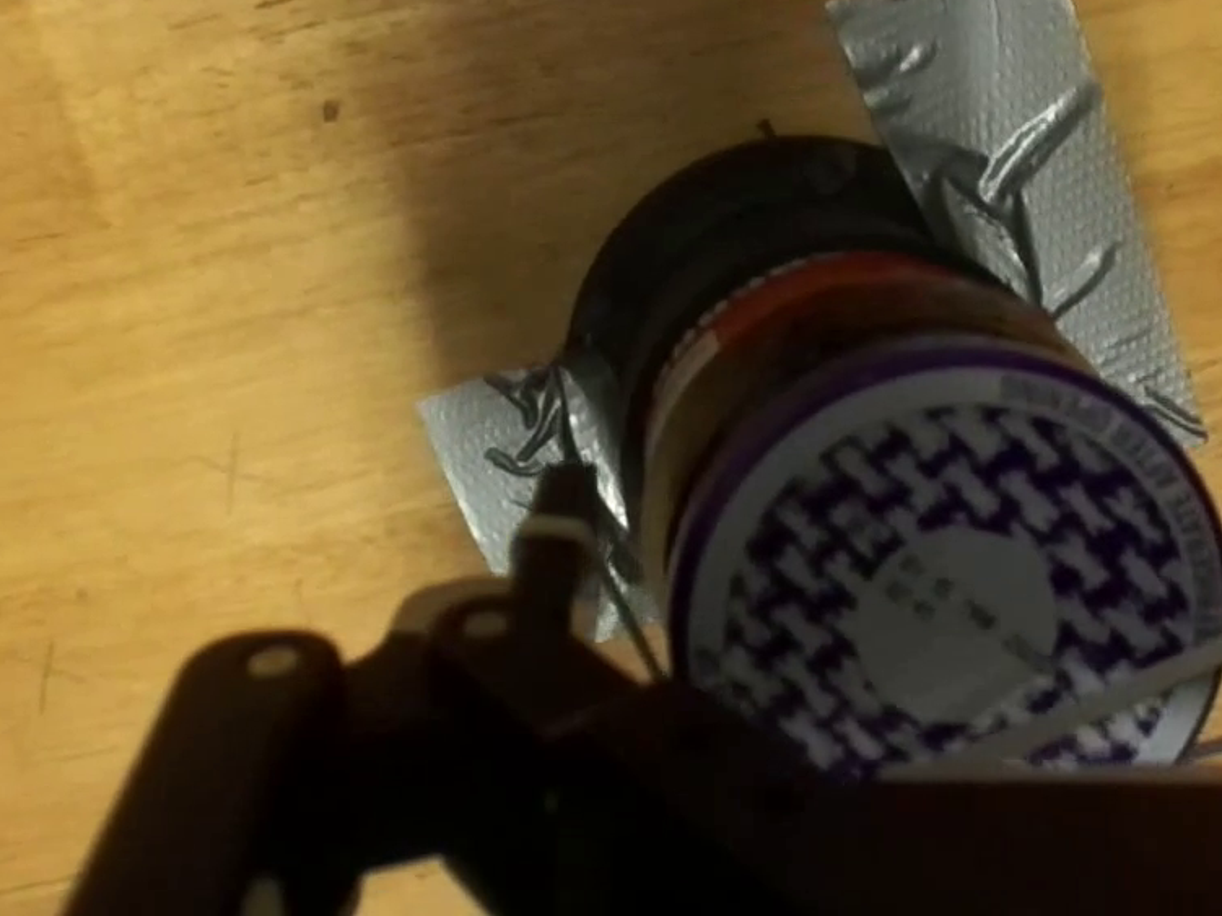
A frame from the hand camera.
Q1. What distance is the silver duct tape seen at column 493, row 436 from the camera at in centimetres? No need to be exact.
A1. 27 cm

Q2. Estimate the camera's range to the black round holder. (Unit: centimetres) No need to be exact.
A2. 24 cm

